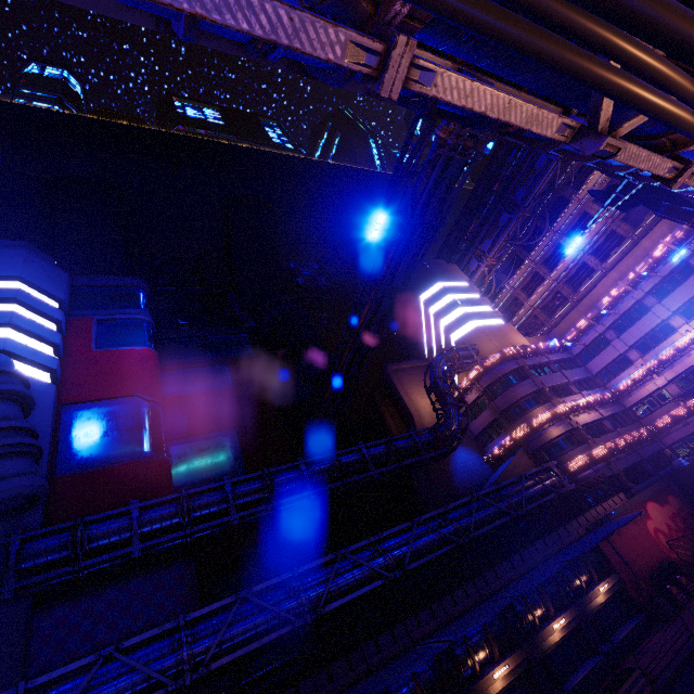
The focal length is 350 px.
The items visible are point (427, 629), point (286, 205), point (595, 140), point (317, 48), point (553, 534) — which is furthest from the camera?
point (286, 205)

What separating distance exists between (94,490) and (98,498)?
557 mm

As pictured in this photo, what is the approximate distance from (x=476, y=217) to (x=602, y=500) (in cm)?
4011

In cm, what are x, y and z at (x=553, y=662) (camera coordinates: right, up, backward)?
(1163, -1773, -1953)

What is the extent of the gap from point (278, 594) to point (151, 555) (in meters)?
8.39

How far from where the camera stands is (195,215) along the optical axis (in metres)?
62.5

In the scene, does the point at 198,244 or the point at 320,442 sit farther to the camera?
the point at 198,244

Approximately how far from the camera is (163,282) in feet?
199

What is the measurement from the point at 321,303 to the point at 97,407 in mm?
51042

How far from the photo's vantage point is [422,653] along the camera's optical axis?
14391 millimetres

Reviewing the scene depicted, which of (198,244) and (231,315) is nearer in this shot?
(231,315)

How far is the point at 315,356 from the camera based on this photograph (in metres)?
44.1

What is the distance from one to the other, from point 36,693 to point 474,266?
194 ft

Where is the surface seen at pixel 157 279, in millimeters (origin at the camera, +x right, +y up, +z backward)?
(-33162, 11877, -60812)

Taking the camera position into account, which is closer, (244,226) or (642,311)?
(642,311)

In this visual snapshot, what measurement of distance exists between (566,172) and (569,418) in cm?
3139

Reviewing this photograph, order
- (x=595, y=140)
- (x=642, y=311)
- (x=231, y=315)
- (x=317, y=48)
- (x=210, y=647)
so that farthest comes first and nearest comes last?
(x=231, y=315), (x=642, y=311), (x=210, y=647), (x=595, y=140), (x=317, y=48)

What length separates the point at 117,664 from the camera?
1373 centimetres

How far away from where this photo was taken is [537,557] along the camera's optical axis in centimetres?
2266

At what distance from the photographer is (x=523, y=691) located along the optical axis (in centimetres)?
1816

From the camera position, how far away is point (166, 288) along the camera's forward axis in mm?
58625

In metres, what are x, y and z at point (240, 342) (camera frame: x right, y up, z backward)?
(-13.49, 0.62, -43.81)

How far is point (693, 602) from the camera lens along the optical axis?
73.4 ft
